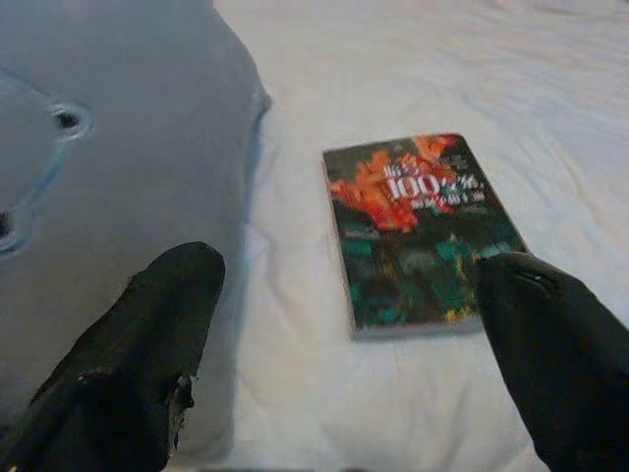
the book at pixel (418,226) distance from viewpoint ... 32.8 cm
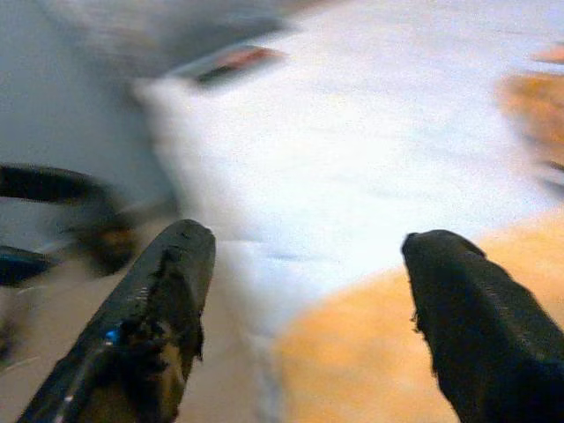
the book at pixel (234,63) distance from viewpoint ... 84.2 cm
